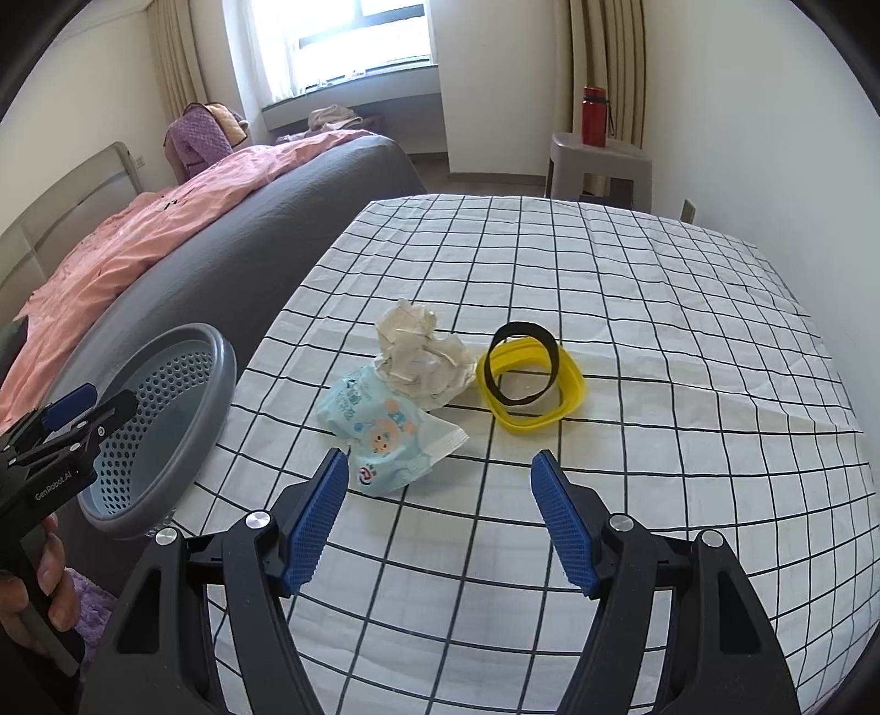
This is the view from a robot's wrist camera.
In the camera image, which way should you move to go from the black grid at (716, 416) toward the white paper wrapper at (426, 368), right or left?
left

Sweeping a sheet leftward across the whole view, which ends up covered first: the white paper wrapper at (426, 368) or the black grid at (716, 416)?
the black grid

